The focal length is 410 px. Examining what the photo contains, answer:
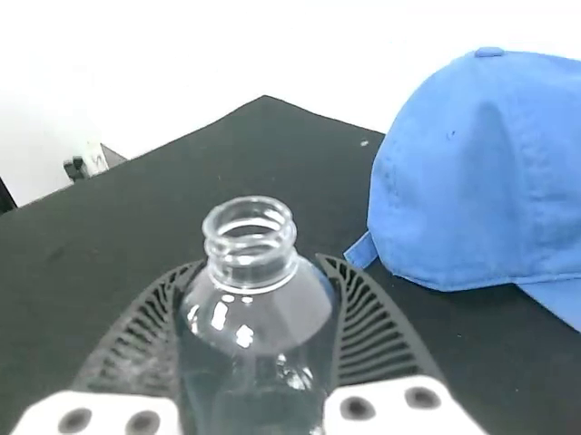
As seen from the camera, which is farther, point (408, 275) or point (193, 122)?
point (193, 122)

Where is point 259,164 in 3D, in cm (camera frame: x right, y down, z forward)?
(-2.5, -4.8, 39.5)

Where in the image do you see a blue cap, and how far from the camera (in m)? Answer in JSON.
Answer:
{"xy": [481, 173], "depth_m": 0.211}

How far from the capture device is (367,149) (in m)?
0.396

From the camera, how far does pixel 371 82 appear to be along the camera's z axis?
415mm

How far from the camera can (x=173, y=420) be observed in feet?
0.242

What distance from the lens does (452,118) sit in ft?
0.739

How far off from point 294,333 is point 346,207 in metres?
0.234

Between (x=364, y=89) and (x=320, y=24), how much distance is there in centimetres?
8.1

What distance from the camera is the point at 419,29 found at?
351 mm

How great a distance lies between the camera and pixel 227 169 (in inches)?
15.47

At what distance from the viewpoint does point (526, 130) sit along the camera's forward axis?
20.1 centimetres

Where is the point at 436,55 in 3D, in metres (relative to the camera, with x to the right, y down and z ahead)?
(0.128, -0.136, 0.353)

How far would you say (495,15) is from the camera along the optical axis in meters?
0.306

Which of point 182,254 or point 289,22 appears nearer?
point 182,254

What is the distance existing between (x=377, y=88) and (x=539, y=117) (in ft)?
0.752

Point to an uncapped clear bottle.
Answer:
(250,273)

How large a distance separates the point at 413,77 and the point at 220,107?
1.155 ft

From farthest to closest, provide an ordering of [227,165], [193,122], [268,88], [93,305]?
[193,122] → [268,88] → [227,165] → [93,305]
